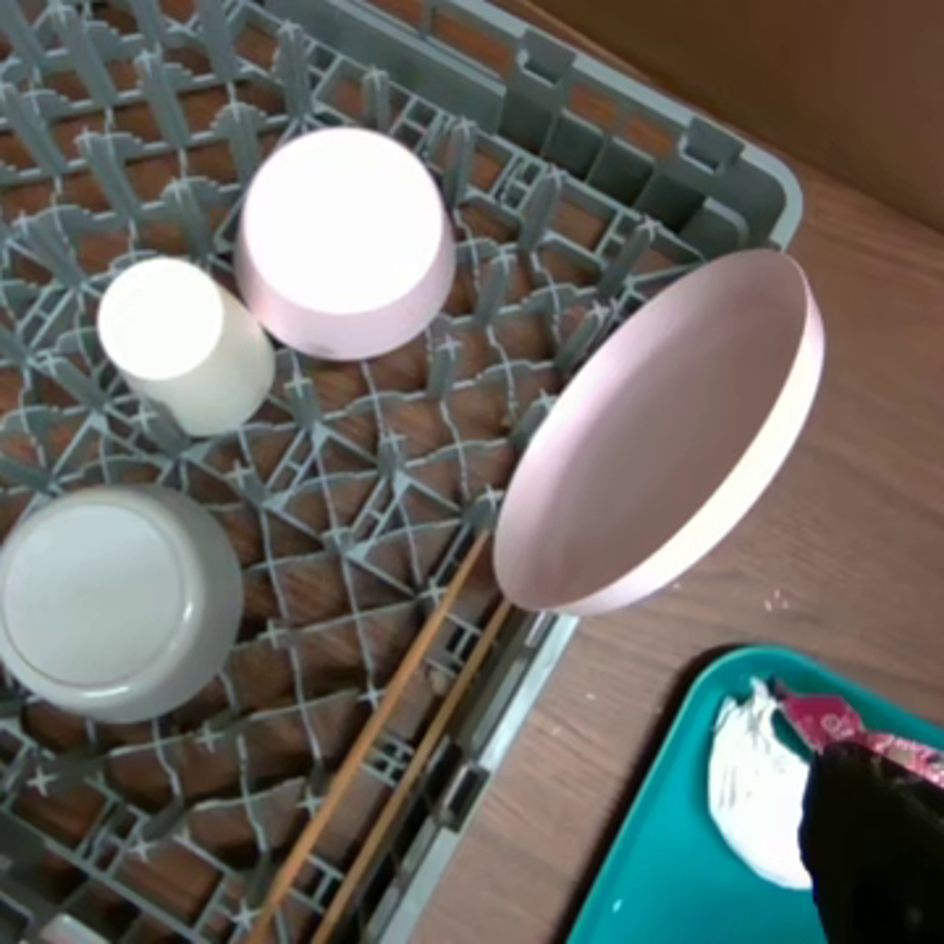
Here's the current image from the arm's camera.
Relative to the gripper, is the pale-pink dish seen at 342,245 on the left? Yes.
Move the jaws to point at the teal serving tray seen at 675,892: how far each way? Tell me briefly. Just 14.6 cm to the right and 32.6 cm down.
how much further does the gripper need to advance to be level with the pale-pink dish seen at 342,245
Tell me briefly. Something like 34.9 cm.
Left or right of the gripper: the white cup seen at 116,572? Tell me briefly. Left for the white cup seen at 116,572.
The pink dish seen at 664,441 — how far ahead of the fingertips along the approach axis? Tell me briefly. 28.4 cm along the approach axis.
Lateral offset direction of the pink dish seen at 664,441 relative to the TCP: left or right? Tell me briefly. Right, no doubt.
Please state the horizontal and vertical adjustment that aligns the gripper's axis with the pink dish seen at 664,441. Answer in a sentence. The sideways and vertical offset from the gripper's axis to the pink dish seen at 664,441 is 11.9 cm to the right and 8.5 cm down.
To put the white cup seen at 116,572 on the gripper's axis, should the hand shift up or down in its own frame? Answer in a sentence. In the gripper frame, pointing straight at the white cup seen at 116,572 requires the gripper to move down.
